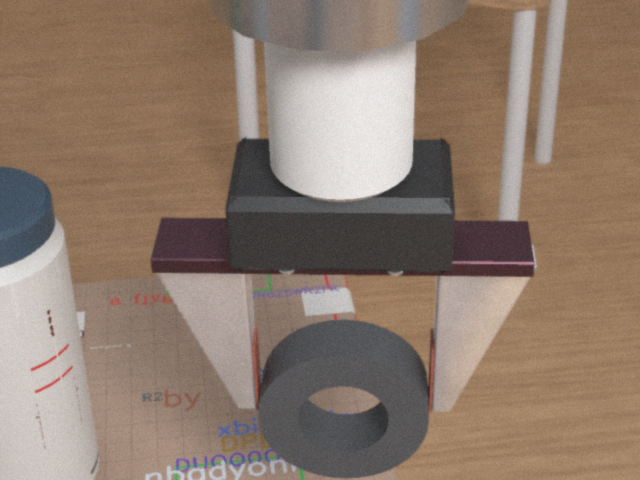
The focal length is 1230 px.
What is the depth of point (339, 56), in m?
0.33
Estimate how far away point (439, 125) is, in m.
2.19
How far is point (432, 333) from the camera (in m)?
0.42
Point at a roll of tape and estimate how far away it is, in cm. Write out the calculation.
Pixel: (344, 365)
Opposite edges: (260, 393), (428, 405)
Apparent size = √((428 - 260)² + (405 - 393)²) = 168 px
True size ≈ 5.8 cm
Depth = focal length × true size / apparent size = 1230 × 5.8 / 168 = 42.5 cm
